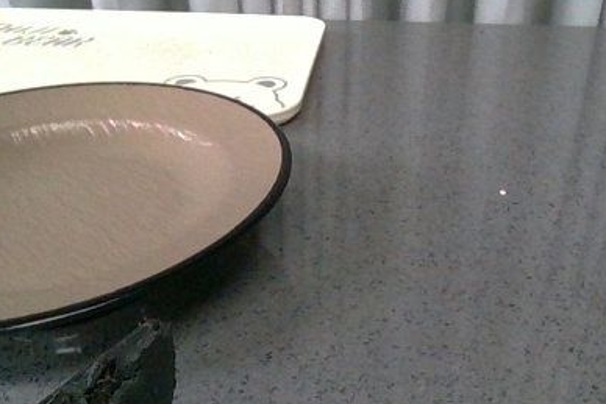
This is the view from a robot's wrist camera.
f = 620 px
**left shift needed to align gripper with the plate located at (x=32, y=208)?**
yes

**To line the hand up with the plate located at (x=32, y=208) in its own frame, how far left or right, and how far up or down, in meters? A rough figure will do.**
left by 0.18 metres; down by 0.09 metres

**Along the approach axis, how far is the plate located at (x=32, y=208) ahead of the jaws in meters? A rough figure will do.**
0.20 metres

